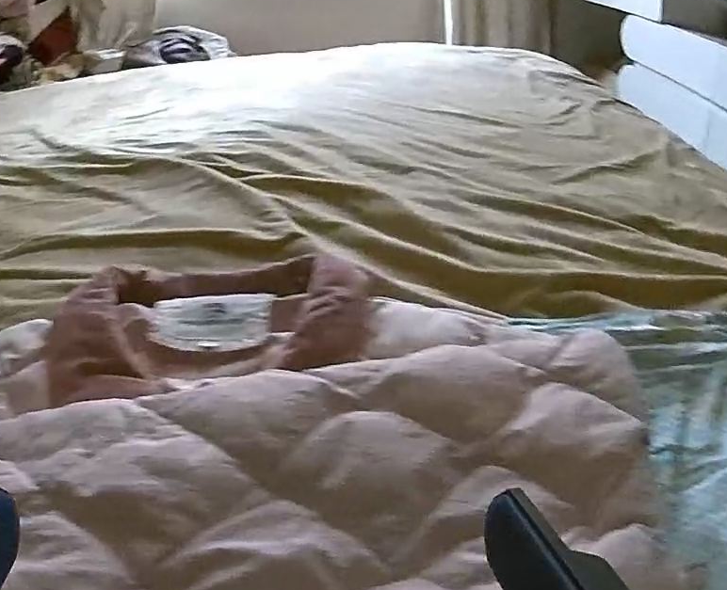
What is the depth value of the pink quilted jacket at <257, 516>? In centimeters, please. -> 25.5 centimeters, roughly.
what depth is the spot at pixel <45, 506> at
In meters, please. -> 0.245 meters.
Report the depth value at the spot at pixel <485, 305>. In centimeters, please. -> It's about 46.3 centimeters away.
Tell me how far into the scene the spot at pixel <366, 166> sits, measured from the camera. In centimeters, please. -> That's 71.3 centimeters.
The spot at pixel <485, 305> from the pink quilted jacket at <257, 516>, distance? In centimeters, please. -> Estimated: 27.3 centimeters.
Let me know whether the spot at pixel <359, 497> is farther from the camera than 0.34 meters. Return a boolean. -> False
